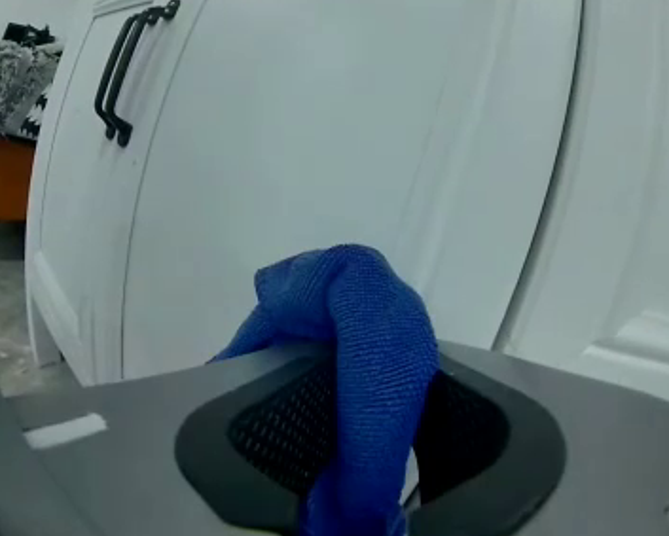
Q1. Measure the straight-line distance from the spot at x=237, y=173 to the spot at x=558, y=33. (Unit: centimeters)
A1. 16.3 centimetres

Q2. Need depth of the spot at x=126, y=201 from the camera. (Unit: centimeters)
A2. 19.5 centimetres

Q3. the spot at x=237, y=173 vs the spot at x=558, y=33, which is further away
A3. the spot at x=237, y=173

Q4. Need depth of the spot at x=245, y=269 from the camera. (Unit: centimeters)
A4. 14.9 centimetres

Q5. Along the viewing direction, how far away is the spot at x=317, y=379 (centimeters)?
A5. 9.1 centimetres

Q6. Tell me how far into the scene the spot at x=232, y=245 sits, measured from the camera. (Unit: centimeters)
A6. 15.1 centimetres

